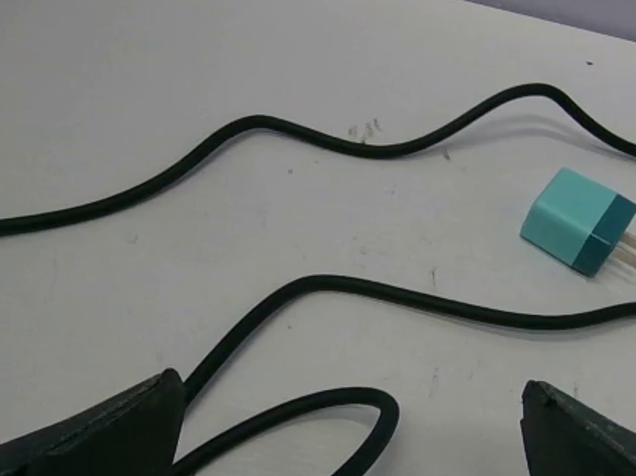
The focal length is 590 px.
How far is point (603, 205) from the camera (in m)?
0.29
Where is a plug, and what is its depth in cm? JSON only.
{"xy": [579, 220], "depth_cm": 28.4}
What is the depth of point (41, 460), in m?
0.09
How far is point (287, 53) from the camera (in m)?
0.37
